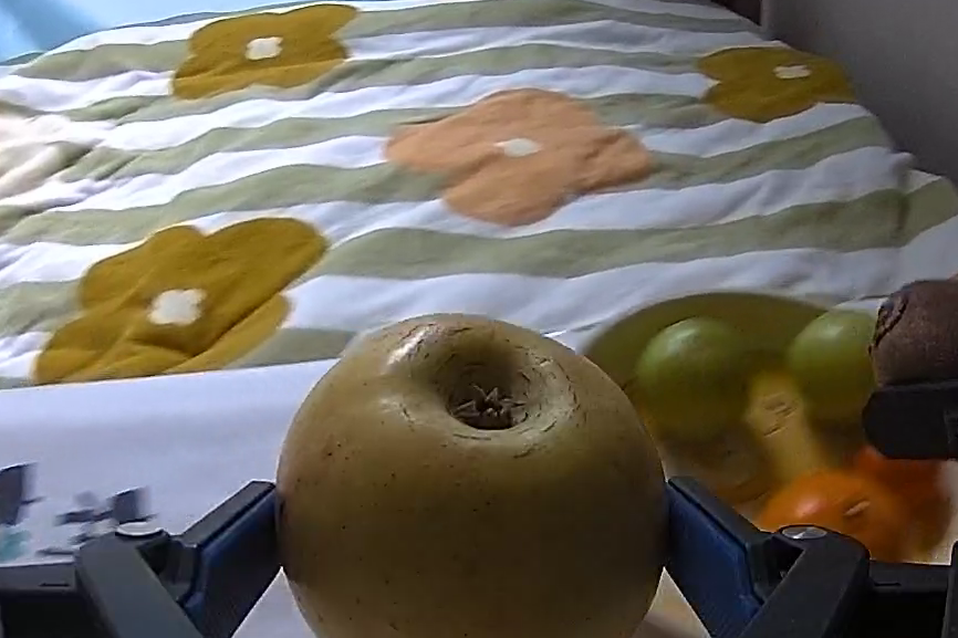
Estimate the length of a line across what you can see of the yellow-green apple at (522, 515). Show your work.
Actual size ≈ 6.2 cm
Endpoints: (280, 510), (667, 518)
Apparent size = √((667 - 280)² + (518 - 510)²) = 387 px
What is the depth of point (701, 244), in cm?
79.2
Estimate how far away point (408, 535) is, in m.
0.115
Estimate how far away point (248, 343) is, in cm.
68.1
